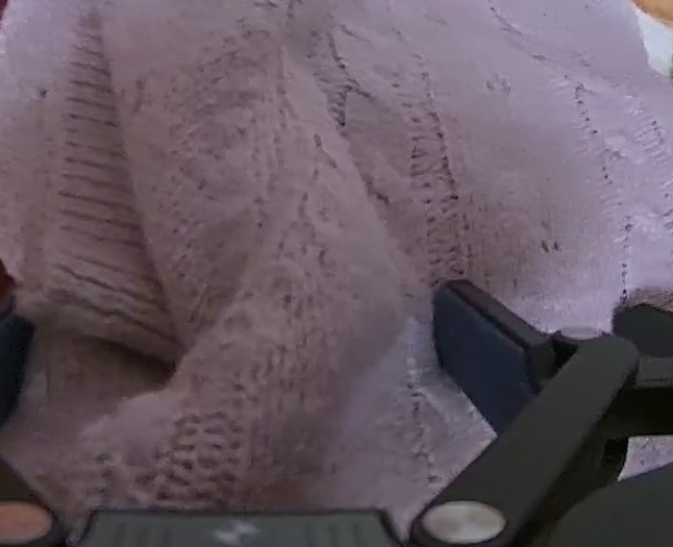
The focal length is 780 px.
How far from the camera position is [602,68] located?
22.3 centimetres

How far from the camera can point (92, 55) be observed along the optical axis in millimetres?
143

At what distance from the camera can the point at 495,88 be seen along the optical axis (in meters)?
0.194

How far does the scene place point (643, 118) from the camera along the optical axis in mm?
214

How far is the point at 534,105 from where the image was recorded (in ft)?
0.648

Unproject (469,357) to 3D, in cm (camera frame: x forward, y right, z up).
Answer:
(13.1, 2.3, -1.5)

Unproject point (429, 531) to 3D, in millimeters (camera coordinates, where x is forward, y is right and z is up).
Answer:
(67, 9, -23)

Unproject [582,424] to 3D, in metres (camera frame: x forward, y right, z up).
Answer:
(0.083, 0.028, -0.018)

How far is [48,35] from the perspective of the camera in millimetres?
145

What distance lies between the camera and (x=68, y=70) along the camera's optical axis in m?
0.142

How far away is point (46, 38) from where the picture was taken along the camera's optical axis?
145 mm

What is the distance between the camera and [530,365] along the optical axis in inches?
4.46
